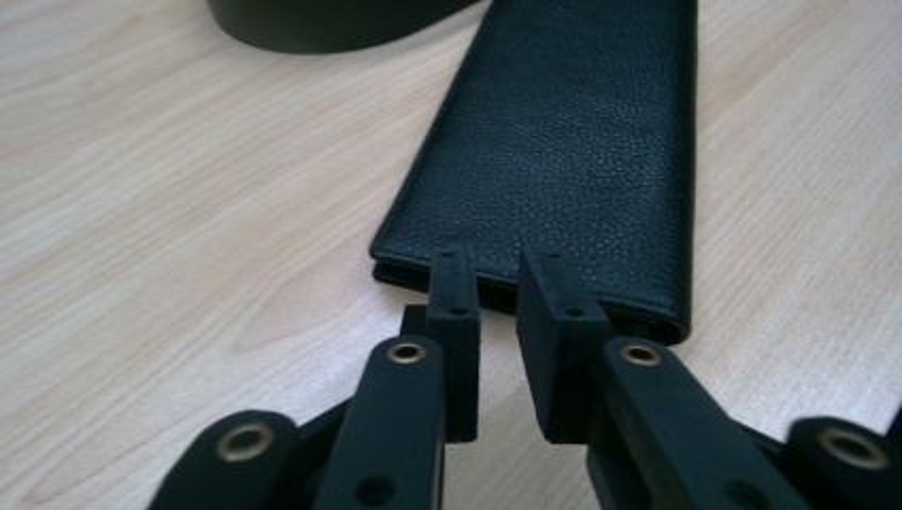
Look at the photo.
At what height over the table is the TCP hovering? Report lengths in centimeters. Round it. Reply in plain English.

I'd estimate 3 centimetres.

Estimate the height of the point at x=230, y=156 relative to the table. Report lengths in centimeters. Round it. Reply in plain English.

It's 0 centimetres up.

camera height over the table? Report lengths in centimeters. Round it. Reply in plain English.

The camera is at 13 centimetres.

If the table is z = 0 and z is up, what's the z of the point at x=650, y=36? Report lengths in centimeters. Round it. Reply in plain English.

It's 2 centimetres up.

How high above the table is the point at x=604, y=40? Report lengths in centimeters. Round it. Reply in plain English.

Its height is 2 centimetres.

